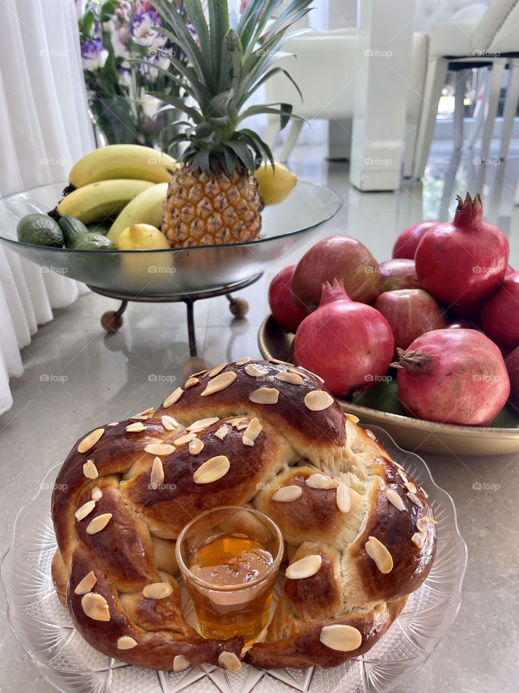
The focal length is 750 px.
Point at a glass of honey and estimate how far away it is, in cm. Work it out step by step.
Position in the image: (230, 569)
Edges: (229, 506), (233, 635)
Size in the image = √((233 - 229)² + (635 - 506)²) = 129 px
Actual size ≈ 8.5 cm
Depth = focal length · actual size / size in the image = 750 · 8.5 / 129 = 49.4 cm
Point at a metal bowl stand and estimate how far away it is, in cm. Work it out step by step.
Position in the image: (187, 299)
Edges: (102, 315), (247, 306)
Size in the image = √((247 - 102)² + (315 - 306)²) = 145 px
Actual size ≈ 17.1 cm
Depth = focal length · actual size / size in the image = 750 · 17.1 / 145 = 88.4 cm
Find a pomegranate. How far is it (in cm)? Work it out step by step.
Position in the image: (345, 342)
Edges: (323, 287), (370, 386)
Size in the image = √((370 - 323)² + (386 - 287)²) = 110 px
Actual size ≈ 9.8 cm
Depth = focal length · actual size / size in the image = 750 · 9.8 / 110 = 66.8 cm
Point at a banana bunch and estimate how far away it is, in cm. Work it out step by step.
Position in the image: (119, 187)
Edges: (57, 207), (177, 166)
Size in the image = √((177 - 57)² + (207 - 166)²) = 127 px
Actual size ≈ 16.1 cm
Depth = focal length · actual size / size in the image = 750 · 16.1 / 127 = 95.1 cm
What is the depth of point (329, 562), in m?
0.497
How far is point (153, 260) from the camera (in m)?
0.746
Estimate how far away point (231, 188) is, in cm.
82.6
